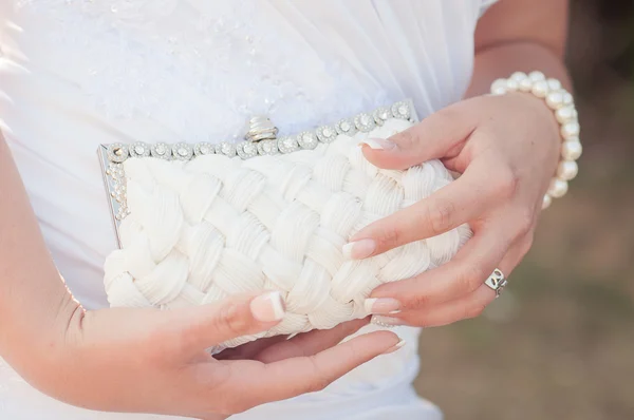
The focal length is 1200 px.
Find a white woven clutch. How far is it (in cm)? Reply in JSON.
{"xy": [265, 218], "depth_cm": 58.0}
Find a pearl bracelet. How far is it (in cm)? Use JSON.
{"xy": [562, 117], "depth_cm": 69.5}
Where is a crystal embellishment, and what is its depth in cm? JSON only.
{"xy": [264, 138], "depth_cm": 61.9}
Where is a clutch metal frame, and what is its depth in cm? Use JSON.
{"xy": [119, 178], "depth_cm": 59.9}
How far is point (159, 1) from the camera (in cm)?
62.0
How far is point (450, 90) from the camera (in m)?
0.70
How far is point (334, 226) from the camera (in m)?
0.58
